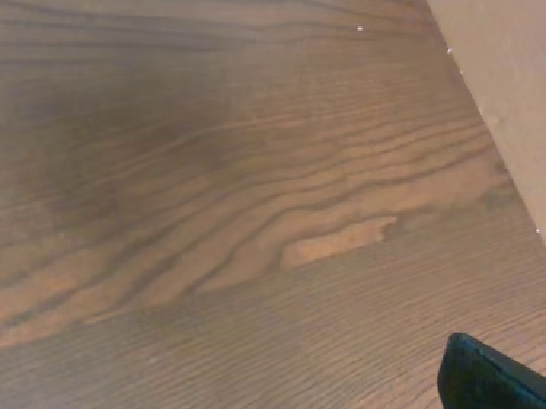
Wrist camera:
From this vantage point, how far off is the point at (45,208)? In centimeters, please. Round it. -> Maybe 30 cm.
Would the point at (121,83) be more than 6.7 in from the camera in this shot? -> Yes
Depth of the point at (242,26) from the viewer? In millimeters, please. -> It's 426 mm away.
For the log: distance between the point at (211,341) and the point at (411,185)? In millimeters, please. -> About 236 mm, straight-line.
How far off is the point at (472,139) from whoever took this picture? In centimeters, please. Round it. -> 50 cm.
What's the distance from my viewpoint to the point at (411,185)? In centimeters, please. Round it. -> Depth: 45 cm.
